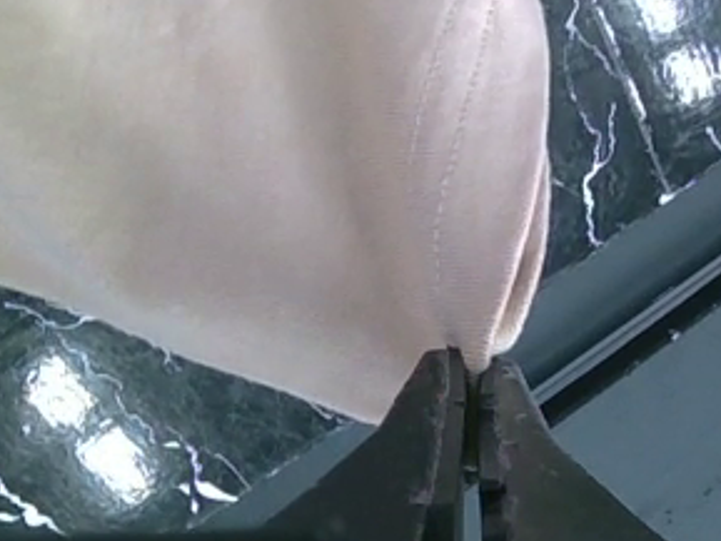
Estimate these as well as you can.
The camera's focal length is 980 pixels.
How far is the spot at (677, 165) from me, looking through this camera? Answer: Somewhere near 28.7 centimeters.
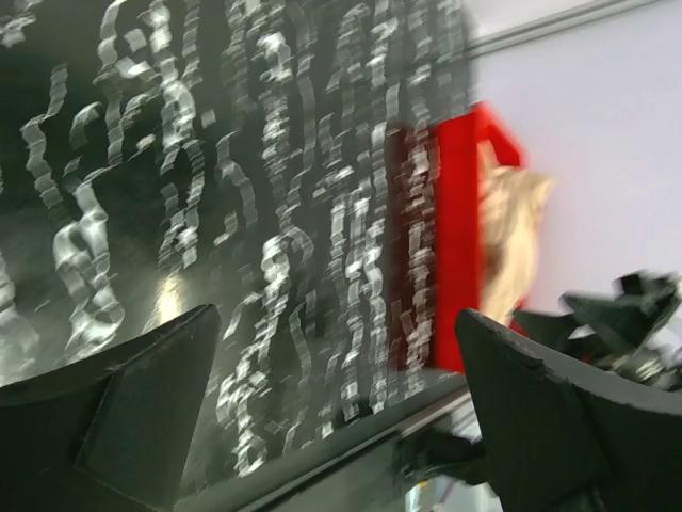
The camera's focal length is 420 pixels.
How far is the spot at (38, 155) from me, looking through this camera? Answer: Somewhere near 23.3 centimeters.
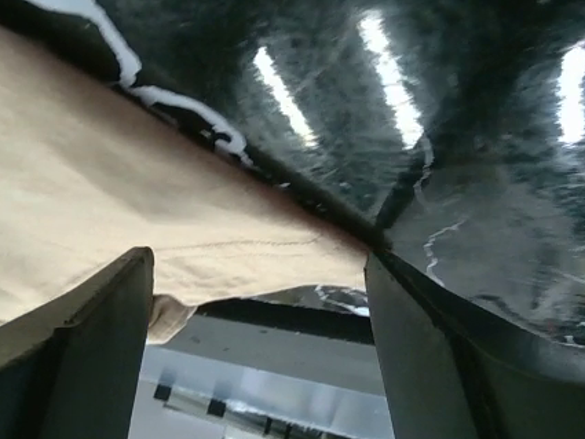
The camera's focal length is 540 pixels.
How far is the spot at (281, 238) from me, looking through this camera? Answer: Somewhere near 15.3 centimeters.
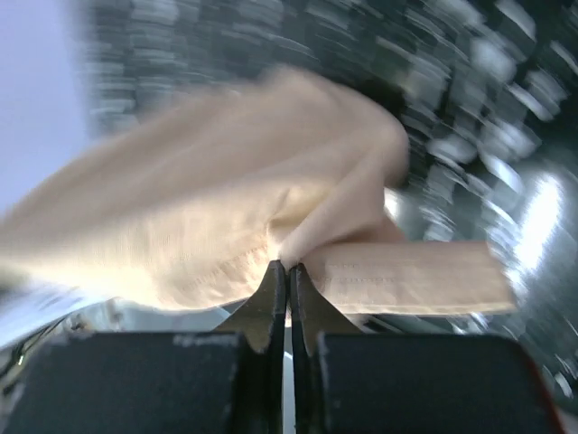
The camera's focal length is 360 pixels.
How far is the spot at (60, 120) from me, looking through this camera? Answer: Somewhere near 68.1 centimeters.
